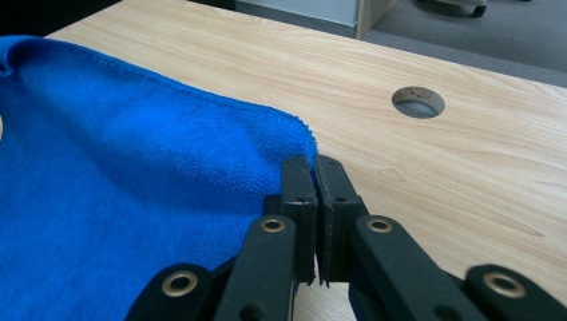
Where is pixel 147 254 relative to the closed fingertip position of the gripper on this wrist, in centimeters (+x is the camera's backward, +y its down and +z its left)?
(-5.4, 4.8, 8.6)

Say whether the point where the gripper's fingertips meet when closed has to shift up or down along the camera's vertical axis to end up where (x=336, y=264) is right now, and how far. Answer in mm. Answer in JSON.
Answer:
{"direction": "down", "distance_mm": 22}

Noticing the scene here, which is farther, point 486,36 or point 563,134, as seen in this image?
point 486,36

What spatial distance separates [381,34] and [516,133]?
55.46 inches

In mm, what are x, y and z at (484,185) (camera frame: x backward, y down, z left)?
(-220, 19, -154)

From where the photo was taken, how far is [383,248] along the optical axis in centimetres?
6.1

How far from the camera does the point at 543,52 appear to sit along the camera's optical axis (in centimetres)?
125.3

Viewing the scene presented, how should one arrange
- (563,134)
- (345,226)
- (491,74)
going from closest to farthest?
(345,226), (563,134), (491,74)

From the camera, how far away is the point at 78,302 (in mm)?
163

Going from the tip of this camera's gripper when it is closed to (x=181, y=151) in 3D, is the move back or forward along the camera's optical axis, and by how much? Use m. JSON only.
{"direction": "forward", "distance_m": 0.030}

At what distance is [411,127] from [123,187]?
237 mm

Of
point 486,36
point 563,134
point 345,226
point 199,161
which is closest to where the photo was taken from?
point 345,226

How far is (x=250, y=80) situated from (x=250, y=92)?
0.90 inches

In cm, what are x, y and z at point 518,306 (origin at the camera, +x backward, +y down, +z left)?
(-4.8, 2.4, -3.9)

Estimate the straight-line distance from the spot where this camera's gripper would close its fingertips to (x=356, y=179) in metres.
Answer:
0.13

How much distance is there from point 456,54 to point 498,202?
1.36 metres

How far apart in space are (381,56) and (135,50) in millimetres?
332

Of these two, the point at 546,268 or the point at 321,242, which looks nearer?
the point at 321,242

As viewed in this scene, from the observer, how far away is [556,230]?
7.62 inches

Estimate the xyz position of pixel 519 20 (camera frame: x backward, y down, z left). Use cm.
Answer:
(-143.4, -69.2, -117.5)

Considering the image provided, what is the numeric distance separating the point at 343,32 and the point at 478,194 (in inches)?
56.42

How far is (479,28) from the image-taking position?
1.42 metres

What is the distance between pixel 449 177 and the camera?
228 mm

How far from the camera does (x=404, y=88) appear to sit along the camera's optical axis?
30.2 centimetres

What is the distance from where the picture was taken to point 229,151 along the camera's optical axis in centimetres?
13.1

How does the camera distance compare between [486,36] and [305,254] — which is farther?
[486,36]

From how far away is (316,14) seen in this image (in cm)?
152.1
